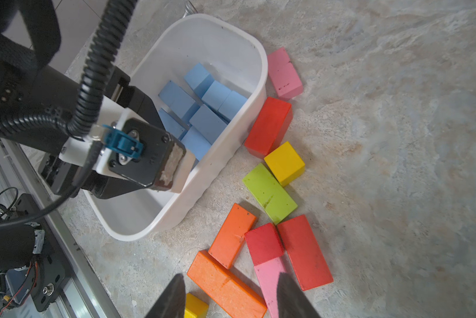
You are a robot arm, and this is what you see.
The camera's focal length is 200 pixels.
the blue block located at x=199, y=79 distance along gripper axis - 22 centimetres
fingertips to the green block located at x=275, y=200 along approach axis - 11 centimetres
jaw alignment to the yellow block located at x=285, y=163 - Right 5 centimetres, up 0 centimetres
wrist-cam vertical offset from the gripper axis to the blue block located at x=199, y=79 - Up 7 centimetres
the yellow block located at x=285, y=163 approach-axis distance ahead of gripper - 12 centimetres
TCP aim correction toward the orange brick located at x=238, y=300 - Right 1 centimetre, down 11 centimetres
tool tip to the orange brick located at x=238, y=300 along axis - 6 centimetres
